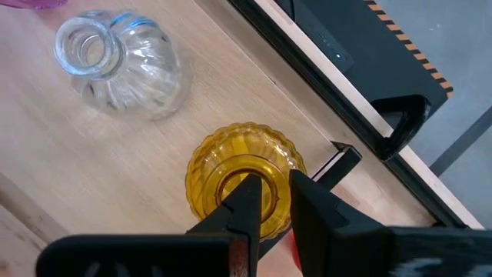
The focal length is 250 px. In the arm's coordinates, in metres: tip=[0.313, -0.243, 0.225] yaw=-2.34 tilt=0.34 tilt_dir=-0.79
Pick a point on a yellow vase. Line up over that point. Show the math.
Yellow vase: at (247, 148)
Where the gripper would land: (275, 181)
Gap right in the picture ≈ -0.012 m
Gap up in the picture ≈ 0.014 m
Picture right, in the arm's axes = (cos(yaw), sin(yaw)) = (cos(-2.34), sin(-2.34)) = (-0.696, -0.718)
Picture up, in the arm's axes = (-sin(yaw), cos(yaw)) = (0.718, -0.696)
Move = gap right × picture right + gap up × picture up = -0.012 × (-0.696, -0.718) + 0.014 × (0.718, -0.696) = (0.018, -0.001) m
Goal = tip + move = (0.313, -0.243) + (0.018, -0.001) = (0.331, -0.244) m
Distance to move = √(0.018² + (-0.001)²) = 0.018 m
Already lined up (within 0.02 m)? 0.018 < 0.02, so yes
